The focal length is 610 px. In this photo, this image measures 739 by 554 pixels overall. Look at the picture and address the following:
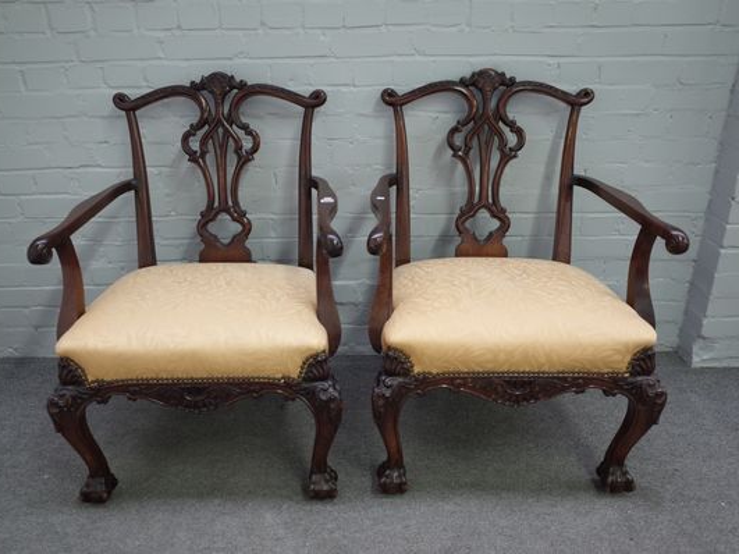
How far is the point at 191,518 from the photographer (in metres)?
1.45

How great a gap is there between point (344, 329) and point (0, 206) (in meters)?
1.18

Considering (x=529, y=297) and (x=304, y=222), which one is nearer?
(x=529, y=297)

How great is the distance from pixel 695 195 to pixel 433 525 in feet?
4.41

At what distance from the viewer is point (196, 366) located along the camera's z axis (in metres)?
1.32

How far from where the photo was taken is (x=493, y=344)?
4.41ft

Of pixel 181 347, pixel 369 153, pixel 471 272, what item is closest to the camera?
pixel 181 347

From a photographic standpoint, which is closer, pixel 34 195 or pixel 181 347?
pixel 181 347

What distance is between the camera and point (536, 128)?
73.7 inches

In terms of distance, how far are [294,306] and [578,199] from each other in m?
1.05

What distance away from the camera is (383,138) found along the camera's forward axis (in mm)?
1872

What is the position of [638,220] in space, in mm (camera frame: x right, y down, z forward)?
(646, -136, 1492)

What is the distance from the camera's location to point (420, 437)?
1.75 m

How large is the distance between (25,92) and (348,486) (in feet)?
4.77

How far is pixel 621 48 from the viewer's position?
5.89 ft

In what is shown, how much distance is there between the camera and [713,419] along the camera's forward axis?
1.83 meters

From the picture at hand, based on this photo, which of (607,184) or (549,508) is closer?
(549,508)

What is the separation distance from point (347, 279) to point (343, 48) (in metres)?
0.73

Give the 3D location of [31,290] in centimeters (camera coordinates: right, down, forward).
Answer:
(-114, 4, 204)

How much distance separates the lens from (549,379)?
54.6 inches

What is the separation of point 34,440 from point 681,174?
210 centimetres

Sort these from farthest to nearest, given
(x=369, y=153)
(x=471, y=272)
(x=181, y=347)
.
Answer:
(x=369, y=153), (x=471, y=272), (x=181, y=347)

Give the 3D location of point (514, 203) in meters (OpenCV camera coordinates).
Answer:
(0.46, -0.23, 1.96)
